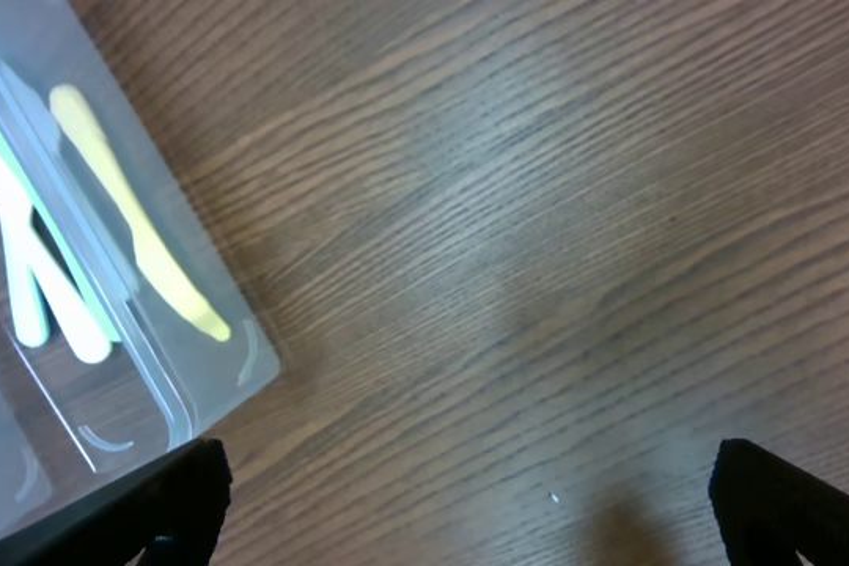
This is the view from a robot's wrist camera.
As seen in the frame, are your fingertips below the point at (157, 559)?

No.

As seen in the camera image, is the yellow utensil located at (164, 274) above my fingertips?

Yes.

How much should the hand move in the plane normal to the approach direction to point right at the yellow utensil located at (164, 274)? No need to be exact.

Left 17 cm and down 5 cm.

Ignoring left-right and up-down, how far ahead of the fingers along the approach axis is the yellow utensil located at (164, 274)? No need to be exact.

Around 19 cm.

